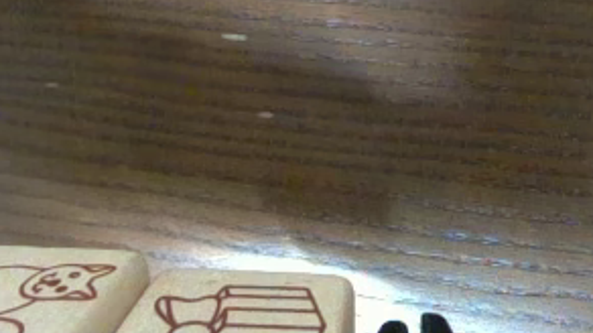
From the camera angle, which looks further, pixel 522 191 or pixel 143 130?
pixel 143 130

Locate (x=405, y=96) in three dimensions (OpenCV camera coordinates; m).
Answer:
(0.022, -0.014, 0.131)

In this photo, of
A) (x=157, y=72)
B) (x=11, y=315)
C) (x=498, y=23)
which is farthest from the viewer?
(x=157, y=72)

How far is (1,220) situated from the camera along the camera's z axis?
16.3cm

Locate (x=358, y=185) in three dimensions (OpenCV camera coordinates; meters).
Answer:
(0.013, 0.004, 0.136)

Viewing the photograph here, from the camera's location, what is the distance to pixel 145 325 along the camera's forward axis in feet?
0.314

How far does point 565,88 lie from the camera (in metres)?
0.122

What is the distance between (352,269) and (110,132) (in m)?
0.061

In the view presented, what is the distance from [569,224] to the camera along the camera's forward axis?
0.124 meters

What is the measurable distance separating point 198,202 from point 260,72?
0.103 feet

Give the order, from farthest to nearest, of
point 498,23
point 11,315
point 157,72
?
1. point 157,72
2. point 498,23
3. point 11,315

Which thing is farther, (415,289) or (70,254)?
(415,289)

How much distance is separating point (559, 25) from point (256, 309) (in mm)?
77

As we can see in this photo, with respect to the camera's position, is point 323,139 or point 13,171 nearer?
point 323,139

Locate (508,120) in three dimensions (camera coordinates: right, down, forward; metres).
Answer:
(0.042, -0.009, 0.126)

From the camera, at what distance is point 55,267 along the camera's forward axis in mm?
107

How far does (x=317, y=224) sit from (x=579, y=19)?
0.220ft

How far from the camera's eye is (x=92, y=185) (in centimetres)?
15.5

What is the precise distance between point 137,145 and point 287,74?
38 millimetres

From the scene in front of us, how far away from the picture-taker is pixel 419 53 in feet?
0.425

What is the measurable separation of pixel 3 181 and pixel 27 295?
0.229ft

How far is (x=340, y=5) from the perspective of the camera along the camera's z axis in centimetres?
13.3

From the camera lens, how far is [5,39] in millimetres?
158
